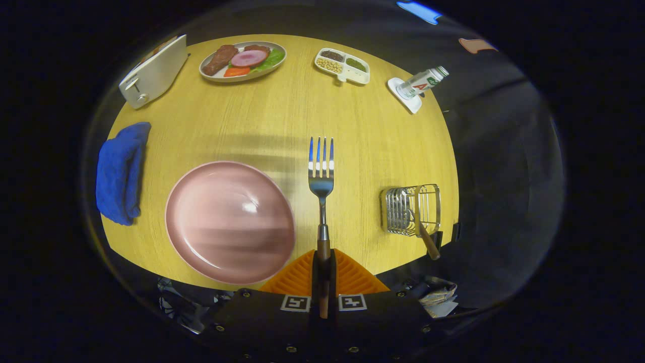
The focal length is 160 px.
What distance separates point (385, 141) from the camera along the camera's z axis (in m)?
0.35

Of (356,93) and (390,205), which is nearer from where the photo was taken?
(390,205)

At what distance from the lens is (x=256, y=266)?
209mm

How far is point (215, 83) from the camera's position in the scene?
8.45 inches

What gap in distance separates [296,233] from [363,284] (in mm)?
188

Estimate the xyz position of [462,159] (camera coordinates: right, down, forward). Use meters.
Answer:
(0.675, -0.139, 0.588)

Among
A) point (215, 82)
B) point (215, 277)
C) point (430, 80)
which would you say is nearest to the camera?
point (215, 277)

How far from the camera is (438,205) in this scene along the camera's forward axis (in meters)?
0.26

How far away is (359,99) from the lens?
342 millimetres

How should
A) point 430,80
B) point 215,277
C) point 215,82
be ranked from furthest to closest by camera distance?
point 430,80 → point 215,82 → point 215,277

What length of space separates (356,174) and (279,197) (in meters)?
0.16

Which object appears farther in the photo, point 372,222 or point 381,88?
point 381,88

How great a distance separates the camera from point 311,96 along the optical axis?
29.5 centimetres

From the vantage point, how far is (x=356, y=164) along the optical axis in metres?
0.32

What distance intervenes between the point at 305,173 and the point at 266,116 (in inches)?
5.63

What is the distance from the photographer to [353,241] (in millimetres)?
292

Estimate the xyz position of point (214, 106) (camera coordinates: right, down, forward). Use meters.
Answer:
(-0.216, -0.171, 0.218)

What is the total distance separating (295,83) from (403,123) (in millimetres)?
308

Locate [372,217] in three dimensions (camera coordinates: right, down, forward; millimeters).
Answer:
(92, 77, 315)

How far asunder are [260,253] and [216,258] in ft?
0.27

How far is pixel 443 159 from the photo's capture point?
46.5cm

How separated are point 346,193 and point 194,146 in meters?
0.30

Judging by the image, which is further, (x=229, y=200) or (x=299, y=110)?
(x=299, y=110)
